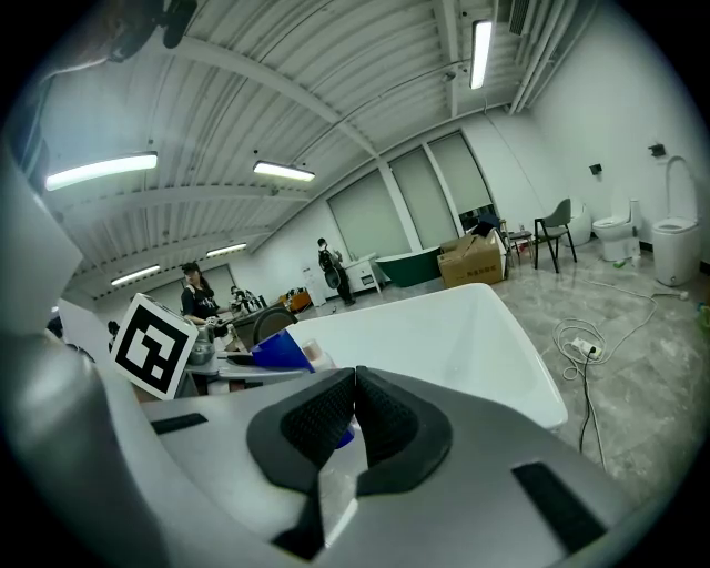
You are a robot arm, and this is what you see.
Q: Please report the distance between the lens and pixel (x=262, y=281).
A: 5.53 m
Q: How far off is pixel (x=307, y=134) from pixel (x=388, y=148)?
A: 1.69 m
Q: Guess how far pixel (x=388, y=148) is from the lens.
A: 2.81 m
